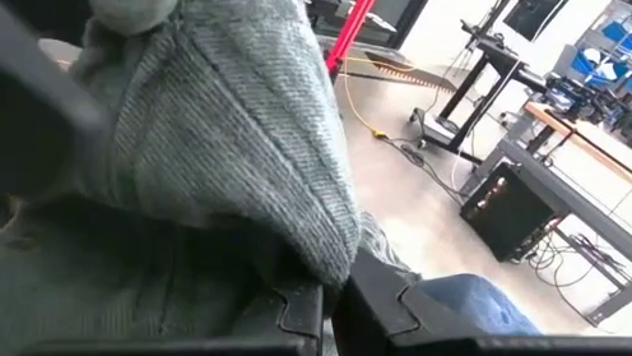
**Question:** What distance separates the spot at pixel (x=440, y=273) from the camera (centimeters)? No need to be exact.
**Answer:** Its depth is about 241 centimeters.

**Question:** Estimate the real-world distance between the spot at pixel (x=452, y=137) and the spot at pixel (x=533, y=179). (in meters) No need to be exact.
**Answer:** approx 0.92 meters

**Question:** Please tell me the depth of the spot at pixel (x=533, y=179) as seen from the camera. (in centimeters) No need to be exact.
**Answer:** About 275 centimeters from the camera.

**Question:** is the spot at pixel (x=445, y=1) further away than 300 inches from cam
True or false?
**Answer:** false

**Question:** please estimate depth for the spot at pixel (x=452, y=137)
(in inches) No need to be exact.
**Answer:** About 140 inches from the camera.

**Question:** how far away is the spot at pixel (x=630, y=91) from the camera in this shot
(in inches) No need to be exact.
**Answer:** About 136 inches from the camera.

